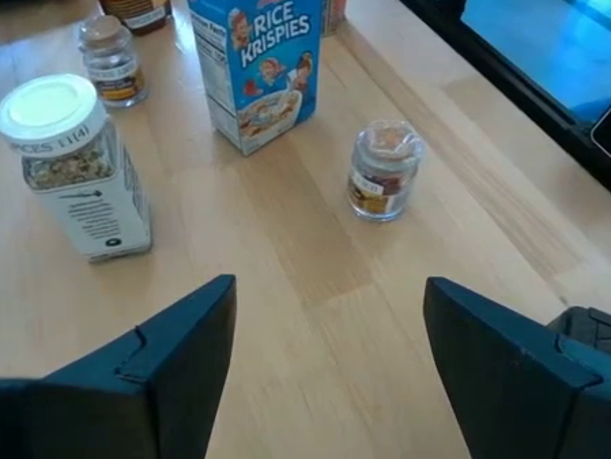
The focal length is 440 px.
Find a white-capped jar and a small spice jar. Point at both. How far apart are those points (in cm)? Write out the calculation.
White-capped jar: at (74, 166), depth ≈ 20.6 cm
Small spice jar: at (380, 175), depth ≈ 25.8 cm
Difference across the image ≈ 15.4 cm
Depth difference = 25.8 - 20.6 = 5.2 cm
Straight-line distance = √(difference across the image² + depth difference²) = √(15.4² + 5.2²) = 16.3 cm
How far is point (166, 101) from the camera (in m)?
0.362
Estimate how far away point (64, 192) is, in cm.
21.5
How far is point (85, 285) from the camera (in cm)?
26.5
